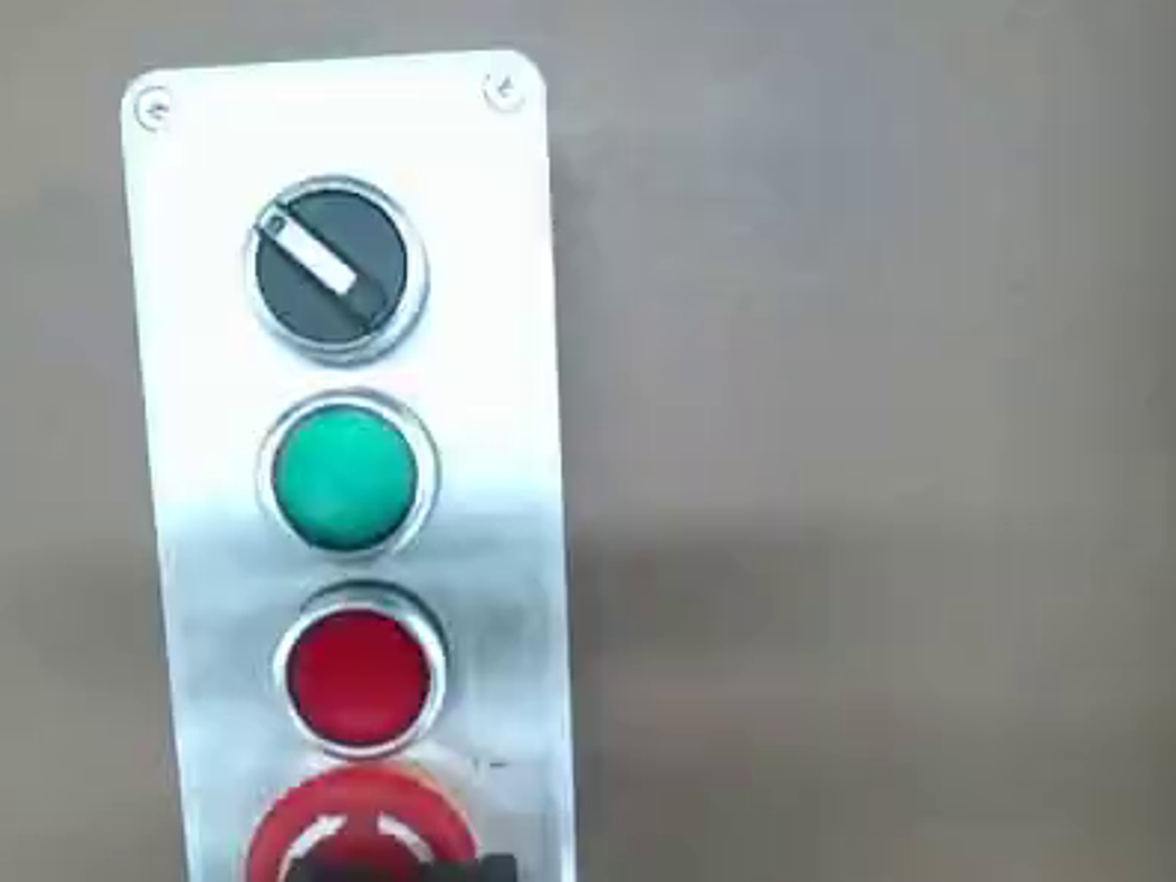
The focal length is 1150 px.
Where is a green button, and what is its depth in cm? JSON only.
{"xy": [343, 461], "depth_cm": 18.7}
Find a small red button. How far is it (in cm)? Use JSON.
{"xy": [357, 675], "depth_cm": 19.1}
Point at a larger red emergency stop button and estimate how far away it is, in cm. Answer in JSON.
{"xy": [384, 818], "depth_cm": 18.5}
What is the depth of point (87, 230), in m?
0.258
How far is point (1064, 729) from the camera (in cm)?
27.0
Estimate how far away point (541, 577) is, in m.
0.199
